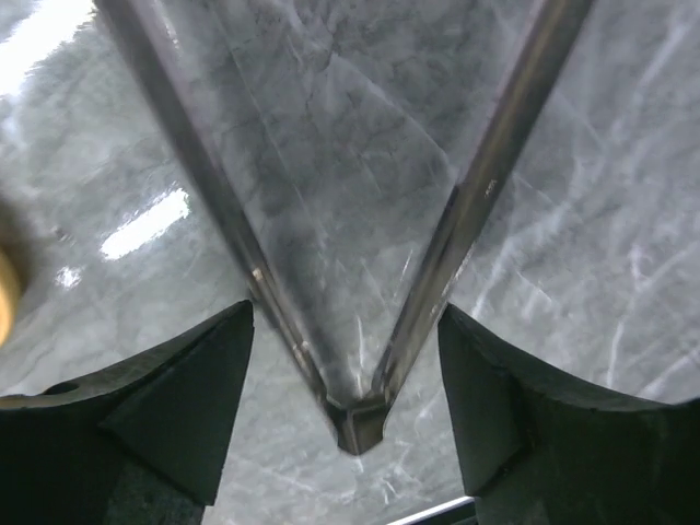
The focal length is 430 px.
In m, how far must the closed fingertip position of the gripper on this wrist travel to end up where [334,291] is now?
0.010

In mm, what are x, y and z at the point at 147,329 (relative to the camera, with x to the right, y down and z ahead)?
(-76, 25, 155)

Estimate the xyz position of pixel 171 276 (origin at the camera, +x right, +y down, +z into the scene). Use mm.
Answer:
(-62, 5, 141)

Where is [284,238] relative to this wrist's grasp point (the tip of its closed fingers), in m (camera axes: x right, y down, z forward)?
(-0.018, -0.025, -0.011)

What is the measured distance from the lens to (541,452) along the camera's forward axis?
0.064 m

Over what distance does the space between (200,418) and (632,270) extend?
16.8cm

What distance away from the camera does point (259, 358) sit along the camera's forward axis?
0.567 ft

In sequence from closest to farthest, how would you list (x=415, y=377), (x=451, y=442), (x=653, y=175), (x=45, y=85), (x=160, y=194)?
(x=45, y=85)
(x=160, y=194)
(x=653, y=175)
(x=415, y=377)
(x=451, y=442)

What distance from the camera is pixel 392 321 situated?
6.69 inches

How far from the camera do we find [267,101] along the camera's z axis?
0.110 meters

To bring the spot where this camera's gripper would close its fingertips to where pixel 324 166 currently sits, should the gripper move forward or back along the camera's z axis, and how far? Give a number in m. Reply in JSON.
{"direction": "back", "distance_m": 0.025}

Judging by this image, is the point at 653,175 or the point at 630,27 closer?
the point at 630,27

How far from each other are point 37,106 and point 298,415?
15.7cm

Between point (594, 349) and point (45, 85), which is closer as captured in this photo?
point (45, 85)

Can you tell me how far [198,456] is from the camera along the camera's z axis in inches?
4.03

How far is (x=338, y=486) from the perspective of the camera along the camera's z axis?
0.846 feet

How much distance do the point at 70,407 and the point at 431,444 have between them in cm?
21.5

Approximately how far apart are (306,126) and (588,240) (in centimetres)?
11.1

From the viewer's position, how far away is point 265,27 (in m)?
0.100

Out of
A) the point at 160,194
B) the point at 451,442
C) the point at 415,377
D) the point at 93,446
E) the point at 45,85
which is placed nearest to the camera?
the point at 93,446

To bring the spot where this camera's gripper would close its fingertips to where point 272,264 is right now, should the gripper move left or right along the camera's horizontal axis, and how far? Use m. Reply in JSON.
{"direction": "left", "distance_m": 0.023}

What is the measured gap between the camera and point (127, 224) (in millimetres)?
127

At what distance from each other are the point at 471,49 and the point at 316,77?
4.0 centimetres

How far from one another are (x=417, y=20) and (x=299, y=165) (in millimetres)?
48

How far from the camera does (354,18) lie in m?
0.101

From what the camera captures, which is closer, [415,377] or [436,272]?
[436,272]

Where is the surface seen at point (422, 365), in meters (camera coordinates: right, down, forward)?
(0.029, 0.047, 0.192)
